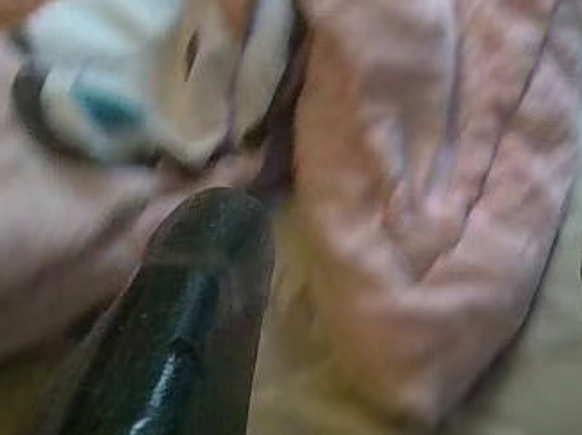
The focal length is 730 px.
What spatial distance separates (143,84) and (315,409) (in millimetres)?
137

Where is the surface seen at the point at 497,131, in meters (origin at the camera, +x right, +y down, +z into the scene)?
(0.081, -0.034, 0.274)

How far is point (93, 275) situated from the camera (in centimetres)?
24.6

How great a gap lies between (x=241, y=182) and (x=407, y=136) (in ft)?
0.211

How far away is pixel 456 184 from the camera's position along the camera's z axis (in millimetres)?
260

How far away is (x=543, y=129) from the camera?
287 mm

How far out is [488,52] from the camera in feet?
0.946

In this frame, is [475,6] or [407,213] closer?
[407,213]

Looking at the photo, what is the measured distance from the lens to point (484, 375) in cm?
25.3

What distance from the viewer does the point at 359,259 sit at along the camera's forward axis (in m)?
0.241

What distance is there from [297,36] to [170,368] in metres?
0.232

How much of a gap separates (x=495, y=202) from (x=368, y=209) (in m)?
0.052

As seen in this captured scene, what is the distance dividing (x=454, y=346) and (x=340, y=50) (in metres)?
0.115

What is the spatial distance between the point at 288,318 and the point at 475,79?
0.121 m

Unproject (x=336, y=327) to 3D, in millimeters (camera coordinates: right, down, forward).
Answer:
(15, 37, 243)

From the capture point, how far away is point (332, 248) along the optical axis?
24.6 centimetres

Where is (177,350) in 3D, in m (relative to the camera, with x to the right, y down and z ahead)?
(-0.010, 0.012, 0.064)

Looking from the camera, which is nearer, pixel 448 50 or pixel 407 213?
pixel 407 213

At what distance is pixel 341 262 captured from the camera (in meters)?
0.243

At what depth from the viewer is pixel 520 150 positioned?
276mm

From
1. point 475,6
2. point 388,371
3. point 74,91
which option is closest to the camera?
point 388,371

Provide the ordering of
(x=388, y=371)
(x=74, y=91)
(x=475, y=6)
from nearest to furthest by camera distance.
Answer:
1. (x=388, y=371)
2. (x=74, y=91)
3. (x=475, y=6)

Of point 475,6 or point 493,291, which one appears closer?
point 493,291
